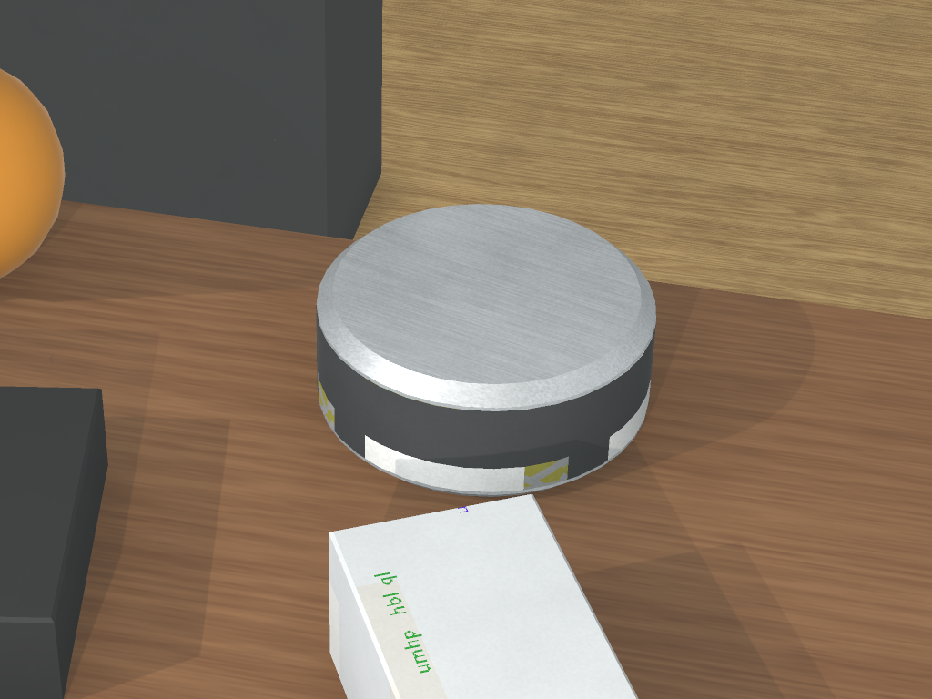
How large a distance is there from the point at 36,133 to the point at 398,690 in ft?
0.711

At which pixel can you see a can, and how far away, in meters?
(484, 349), 0.563 meters

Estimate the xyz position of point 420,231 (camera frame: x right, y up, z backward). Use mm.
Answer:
(-12, 30, -603)

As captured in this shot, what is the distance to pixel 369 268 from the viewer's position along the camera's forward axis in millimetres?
589

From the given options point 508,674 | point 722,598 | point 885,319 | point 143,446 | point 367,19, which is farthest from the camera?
point 367,19

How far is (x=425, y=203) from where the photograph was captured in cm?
203.8

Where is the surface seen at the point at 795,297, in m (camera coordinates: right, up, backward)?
(0.274, 0.043, -1.940)

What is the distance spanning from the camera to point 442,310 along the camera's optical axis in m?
0.575

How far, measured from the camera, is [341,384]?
57.1 cm

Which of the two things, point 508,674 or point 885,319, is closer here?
point 508,674

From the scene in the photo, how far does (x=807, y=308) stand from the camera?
640 mm

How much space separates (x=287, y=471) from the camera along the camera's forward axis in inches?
22.79

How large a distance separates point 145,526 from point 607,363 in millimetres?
118

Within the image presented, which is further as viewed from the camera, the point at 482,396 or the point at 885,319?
the point at 885,319

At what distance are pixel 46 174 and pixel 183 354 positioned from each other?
59mm

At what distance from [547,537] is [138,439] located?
0.428ft

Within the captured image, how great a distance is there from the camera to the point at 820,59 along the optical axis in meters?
2.257

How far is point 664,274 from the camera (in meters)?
1.962
